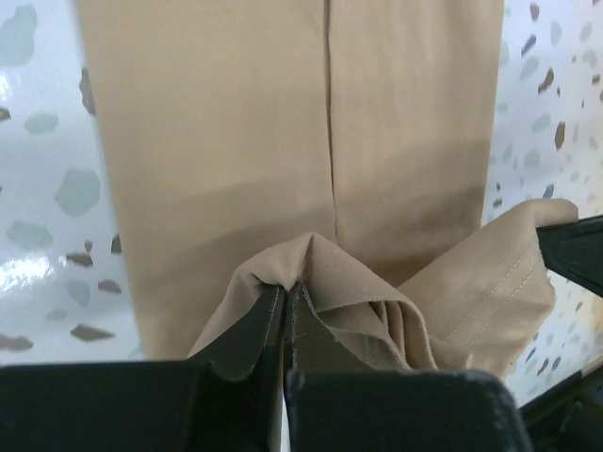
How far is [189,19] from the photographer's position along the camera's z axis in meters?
0.156

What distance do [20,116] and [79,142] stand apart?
0.069 feet

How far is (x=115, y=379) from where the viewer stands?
3.2 centimetres

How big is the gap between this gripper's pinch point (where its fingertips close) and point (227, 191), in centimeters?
6.3

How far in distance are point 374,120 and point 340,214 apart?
57 mm

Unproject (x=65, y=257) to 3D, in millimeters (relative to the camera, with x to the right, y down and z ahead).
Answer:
(-106, 12, 158)

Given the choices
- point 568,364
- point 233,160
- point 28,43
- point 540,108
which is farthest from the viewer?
point 568,364

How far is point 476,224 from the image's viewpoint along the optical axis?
10.29 inches

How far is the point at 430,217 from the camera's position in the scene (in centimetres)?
24.1

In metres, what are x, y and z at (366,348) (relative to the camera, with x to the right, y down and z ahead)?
(0.022, 0.045, 0.139)

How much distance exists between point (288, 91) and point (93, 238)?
11.4 cm

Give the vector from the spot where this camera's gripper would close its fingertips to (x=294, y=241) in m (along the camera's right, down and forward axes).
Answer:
(0.003, -0.019, 0.005)

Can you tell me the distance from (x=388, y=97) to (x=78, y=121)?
0.155 meters

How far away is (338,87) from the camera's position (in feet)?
0.634

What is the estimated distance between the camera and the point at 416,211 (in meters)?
0.235

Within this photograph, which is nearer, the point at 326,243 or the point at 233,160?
the point at 326,243

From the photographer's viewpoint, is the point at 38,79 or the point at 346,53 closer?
the point at 38,79

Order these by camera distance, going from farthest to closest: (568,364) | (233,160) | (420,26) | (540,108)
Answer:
(568,364) → (540,108) → (420,26) → (233,160)

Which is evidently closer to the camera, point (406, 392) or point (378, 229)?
point (406, 392)

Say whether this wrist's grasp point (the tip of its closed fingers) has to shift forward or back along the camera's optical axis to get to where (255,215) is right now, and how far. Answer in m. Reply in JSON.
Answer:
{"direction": "forward", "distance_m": 0.044}

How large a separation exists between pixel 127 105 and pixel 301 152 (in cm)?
8.4

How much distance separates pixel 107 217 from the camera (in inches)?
6.37

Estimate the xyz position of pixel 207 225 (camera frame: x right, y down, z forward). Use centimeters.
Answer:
(-5.0, -0.2, 18.2)

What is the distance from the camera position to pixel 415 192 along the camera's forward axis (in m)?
0.231

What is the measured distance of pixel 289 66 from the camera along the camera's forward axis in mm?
179

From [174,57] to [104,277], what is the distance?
103mm

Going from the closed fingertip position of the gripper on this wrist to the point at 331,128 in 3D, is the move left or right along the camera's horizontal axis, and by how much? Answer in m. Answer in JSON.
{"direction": "right", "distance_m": 0.021}
